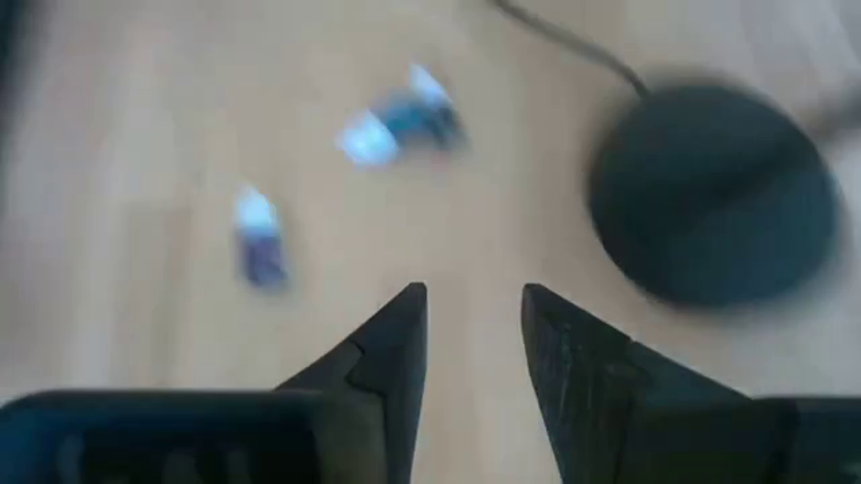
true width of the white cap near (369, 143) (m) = 0.028
